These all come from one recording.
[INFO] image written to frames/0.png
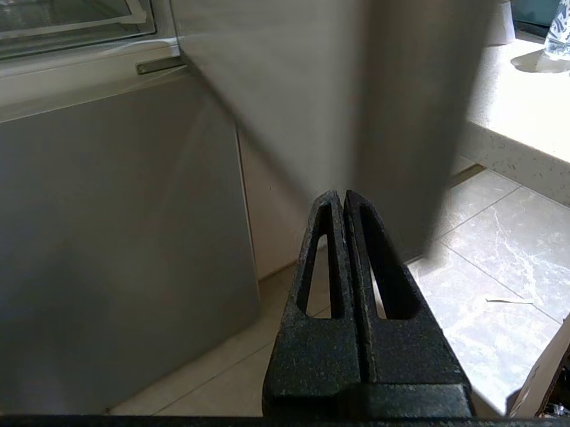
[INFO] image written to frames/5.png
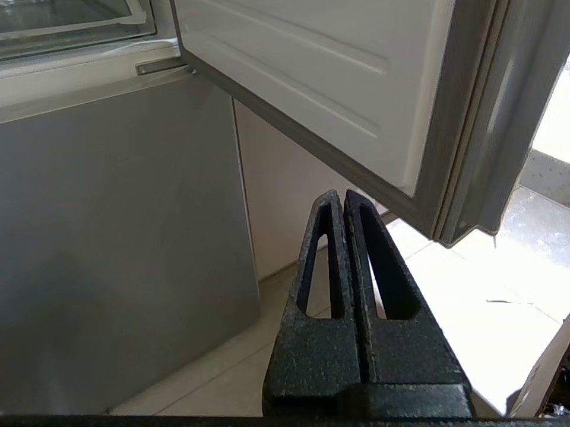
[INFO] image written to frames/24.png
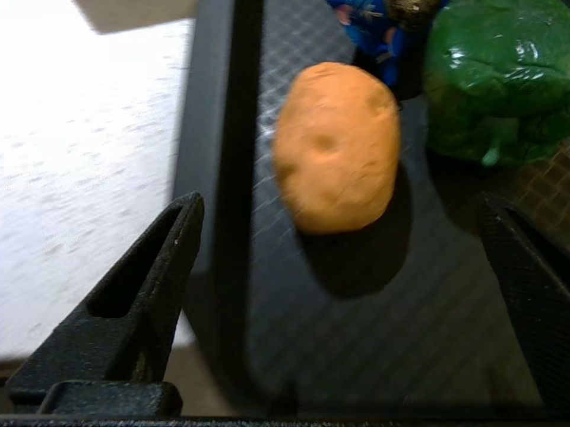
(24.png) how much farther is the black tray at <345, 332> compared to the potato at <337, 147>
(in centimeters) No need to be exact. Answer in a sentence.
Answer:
The additional distance from the camera to the black tray at <345, 332>, beyond the potato at <337, 147>, is 3 centimetres.
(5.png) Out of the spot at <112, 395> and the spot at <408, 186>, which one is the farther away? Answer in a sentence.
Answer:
Comparing how far the spot at <112, 395> and the spot at <408, 186> are from the camera, the farther is the spot at <112, 395>.
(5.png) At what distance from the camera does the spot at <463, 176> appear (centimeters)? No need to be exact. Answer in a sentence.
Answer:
Seen from the camera, the spot at <463, 176> lies at a depth of 27 centimetres.
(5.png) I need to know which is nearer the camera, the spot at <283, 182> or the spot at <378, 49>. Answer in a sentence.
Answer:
The spot at <283, 182> and the spot at <378, 49> differ in depth, and the closer of them is the spot at <378, 49>.
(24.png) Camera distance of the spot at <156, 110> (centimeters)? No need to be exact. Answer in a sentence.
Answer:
The camera is separated from the spot at <156, 110> by 25 centimetres.
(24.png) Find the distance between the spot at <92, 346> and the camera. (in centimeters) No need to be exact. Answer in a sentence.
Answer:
The spot at <92, 346> is at a depth of 7 centimetres.
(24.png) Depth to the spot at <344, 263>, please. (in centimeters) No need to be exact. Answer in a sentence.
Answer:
The z-distance from the camera to the spot at <344, 263> is 20 centimetres.
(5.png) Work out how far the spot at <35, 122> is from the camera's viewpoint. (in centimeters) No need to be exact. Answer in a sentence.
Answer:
The spot at <35, 122> has a depth from the camera of 55 centimetres.
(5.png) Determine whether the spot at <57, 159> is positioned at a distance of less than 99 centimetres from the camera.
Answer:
yes
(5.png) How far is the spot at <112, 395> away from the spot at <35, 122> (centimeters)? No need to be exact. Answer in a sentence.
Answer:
In the real scene, the spot at <112, 395> and the spot at <35, 122> are separated by 64 centimetres, point to point.
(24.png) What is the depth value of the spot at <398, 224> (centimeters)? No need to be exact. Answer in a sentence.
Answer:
The camera is separated from the spot at <398, 224> by 20 centimetres.
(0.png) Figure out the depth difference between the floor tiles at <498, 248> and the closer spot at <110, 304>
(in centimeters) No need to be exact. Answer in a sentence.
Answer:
Seen from the camera, the floor tiles at <498, 248> lie further off than the spot at <110, 304> by about 48 centimetres.
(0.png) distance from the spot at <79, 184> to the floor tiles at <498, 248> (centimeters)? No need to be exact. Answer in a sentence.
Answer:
Measured point to point, the spot at <79, 184> and the floor tiles at <498, 248> are 123 centimetres apart.
